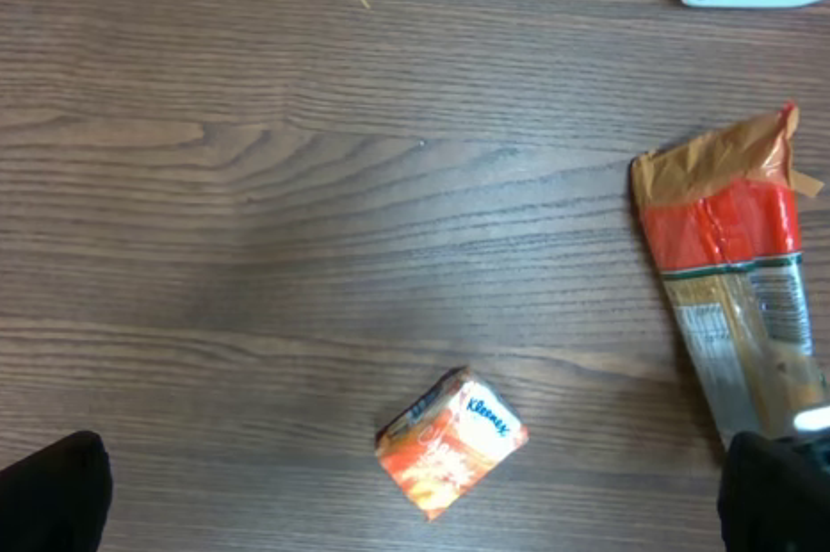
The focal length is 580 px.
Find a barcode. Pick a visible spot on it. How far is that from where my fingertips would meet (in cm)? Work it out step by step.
Where the fingertips would meet: pixel (400, 467), depth ≈ 9.5 cm
Barcode: pixel (777, 280), depth ≈ 28.9 cm
Forward = object depth - fingertip depth = 28.9 - 9.5 = 19.4 cm
Right of the fingertips ≈ 18.8 cm
Down from the fingertips ≈ -2.5 cm
Straight-line distance = √(forward² + right² + down²) = √(19.4² + 18.8² + (-2.5)²) = 27.1 cm
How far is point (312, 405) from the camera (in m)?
0.350
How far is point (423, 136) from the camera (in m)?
0.347
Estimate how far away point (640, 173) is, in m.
0.340
